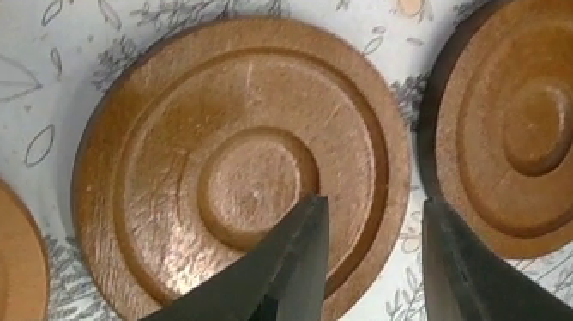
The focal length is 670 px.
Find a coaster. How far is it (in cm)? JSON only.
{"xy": [249, 115], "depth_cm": 20.5}
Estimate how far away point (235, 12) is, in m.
0.206
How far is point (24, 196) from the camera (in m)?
0.183
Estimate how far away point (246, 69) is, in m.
0.201
